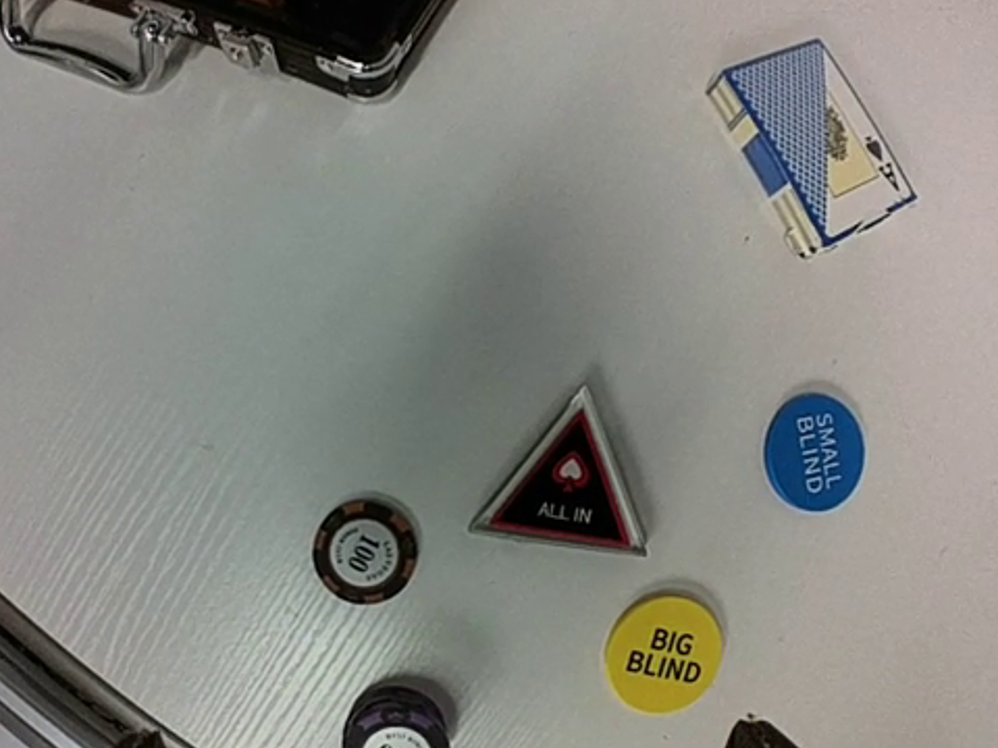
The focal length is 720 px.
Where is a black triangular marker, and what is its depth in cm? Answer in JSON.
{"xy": [562, 497], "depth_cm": 27.0}
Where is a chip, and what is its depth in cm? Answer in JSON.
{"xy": [364, 549], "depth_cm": 26.9}
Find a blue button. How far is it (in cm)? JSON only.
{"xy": [811, 445], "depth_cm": 27.8}
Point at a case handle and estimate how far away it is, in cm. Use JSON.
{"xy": [156, 28], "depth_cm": 25.0}
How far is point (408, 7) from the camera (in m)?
0.254
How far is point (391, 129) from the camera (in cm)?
28.4
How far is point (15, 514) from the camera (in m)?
0.265
